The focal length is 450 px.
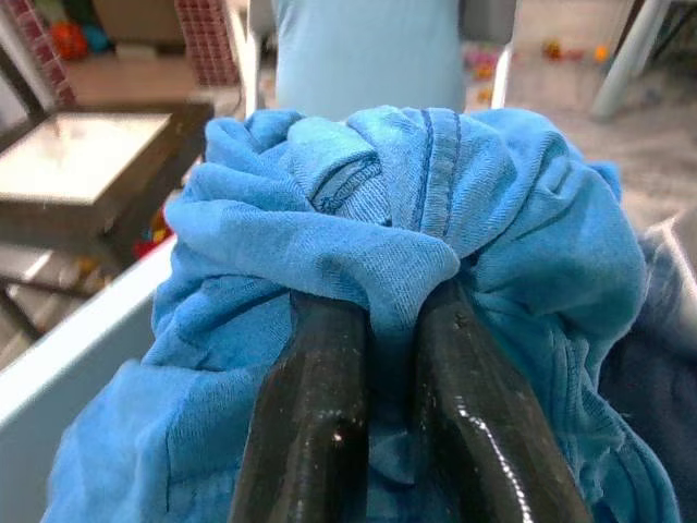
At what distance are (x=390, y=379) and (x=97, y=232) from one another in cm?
71.5

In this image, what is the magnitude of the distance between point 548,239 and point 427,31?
65.8 centimetres

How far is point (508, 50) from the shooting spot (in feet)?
2.345

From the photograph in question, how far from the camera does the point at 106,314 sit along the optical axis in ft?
0.784

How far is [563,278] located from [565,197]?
1.8 cm

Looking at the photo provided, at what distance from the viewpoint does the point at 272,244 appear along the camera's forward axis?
0.276 ft

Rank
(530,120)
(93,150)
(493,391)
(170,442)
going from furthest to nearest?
1. (93,150)
2. (530,120)
3. (170,442)
4. (493,391)

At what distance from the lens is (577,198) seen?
99 millimetres

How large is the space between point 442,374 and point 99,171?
89.1 cm

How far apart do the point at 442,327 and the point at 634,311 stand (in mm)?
62

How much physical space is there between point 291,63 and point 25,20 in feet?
2.516

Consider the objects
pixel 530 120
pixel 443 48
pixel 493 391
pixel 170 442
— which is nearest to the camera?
pixel 493 391

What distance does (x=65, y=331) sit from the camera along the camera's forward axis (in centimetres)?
23.4

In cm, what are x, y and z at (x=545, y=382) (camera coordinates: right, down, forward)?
(4.4, 2.8, 10.0)

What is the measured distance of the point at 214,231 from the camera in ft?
0.313

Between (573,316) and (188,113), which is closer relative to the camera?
(573,316)

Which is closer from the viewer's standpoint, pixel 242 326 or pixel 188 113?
pixel 242 326

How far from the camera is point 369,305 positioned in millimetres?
74

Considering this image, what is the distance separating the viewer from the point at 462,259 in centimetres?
9.9

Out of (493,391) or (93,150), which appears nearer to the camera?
(493,391)

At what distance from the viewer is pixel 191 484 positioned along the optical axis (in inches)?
3.50

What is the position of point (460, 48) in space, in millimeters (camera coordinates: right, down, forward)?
(166, -322, 670)

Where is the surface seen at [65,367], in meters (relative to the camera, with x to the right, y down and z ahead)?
(-0.139, 0.052, 0.215)
